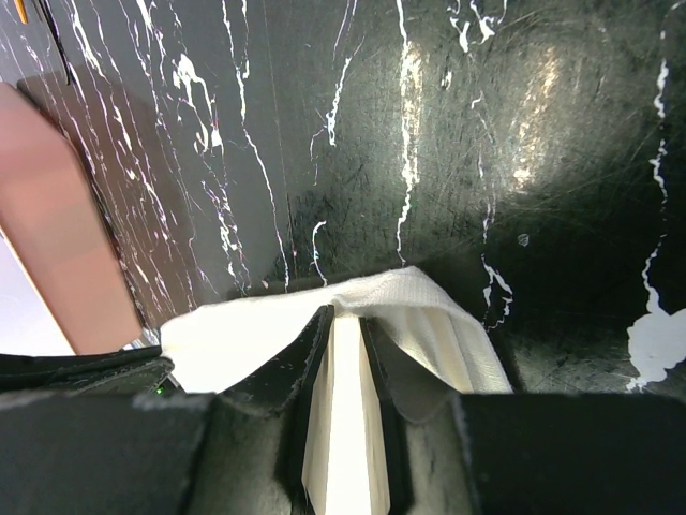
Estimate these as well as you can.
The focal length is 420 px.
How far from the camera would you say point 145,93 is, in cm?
22.1 centimetres.
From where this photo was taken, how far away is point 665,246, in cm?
7.7 centimetres.
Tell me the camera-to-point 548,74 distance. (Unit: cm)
7.9 centimetres.
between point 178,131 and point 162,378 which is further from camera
Point 162,378.
